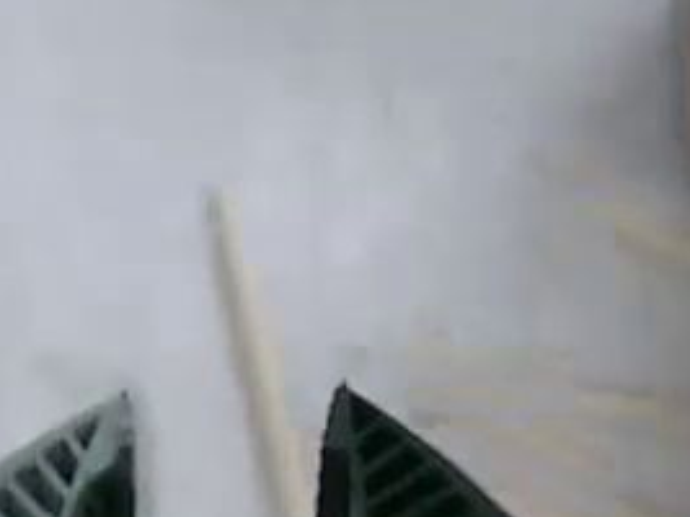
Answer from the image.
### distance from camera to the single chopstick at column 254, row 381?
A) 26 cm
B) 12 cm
A

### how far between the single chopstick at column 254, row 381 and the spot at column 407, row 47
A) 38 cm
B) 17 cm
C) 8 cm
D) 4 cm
C

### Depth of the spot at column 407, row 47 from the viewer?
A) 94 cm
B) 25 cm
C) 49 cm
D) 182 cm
B

